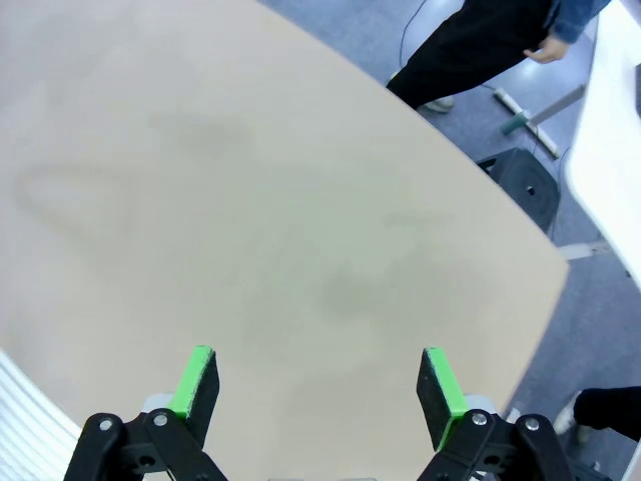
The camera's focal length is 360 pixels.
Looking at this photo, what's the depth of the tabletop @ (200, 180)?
39.9cm
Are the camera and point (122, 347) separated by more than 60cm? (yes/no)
no
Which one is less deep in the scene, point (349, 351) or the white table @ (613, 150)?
point (349, 351)
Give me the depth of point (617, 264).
173.3cm
